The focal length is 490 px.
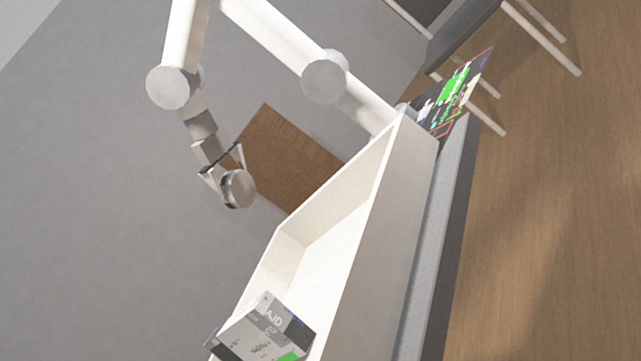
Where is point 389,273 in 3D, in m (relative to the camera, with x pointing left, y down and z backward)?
(-0.079, 0.105, -0.554)

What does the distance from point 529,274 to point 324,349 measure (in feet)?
3.855

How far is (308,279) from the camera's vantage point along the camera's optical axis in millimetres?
872

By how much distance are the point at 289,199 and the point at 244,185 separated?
1.794 meters

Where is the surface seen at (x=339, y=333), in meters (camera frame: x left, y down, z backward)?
(-0.019, 0.148, -0.475)

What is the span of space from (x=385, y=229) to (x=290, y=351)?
0.752 feet

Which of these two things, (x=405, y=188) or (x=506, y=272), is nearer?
(x=405, y=188)

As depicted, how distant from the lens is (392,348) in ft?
1.644

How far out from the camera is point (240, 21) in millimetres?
882

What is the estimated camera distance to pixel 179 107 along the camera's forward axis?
0.942m

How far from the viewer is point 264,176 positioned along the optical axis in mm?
2787

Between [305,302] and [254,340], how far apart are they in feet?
0.444

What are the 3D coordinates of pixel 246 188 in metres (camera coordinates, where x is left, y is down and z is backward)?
(0.160, 0.018, -1.065)

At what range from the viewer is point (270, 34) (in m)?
0.882

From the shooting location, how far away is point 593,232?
1.333 metres

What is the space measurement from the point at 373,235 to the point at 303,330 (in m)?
0.196

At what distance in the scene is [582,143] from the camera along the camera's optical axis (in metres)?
1.628

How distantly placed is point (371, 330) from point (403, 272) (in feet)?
0.309

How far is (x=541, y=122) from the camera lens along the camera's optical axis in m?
1.942
